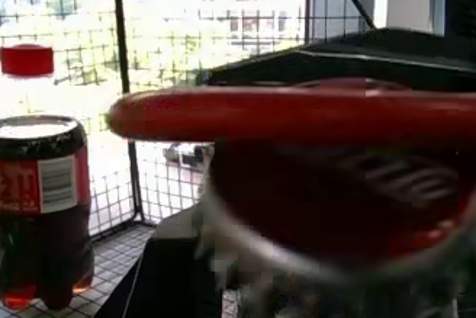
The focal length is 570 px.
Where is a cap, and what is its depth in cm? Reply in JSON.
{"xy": [26, 58], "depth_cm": 32.6}
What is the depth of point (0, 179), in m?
0.328
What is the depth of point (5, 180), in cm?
32.7
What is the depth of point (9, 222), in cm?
33.5
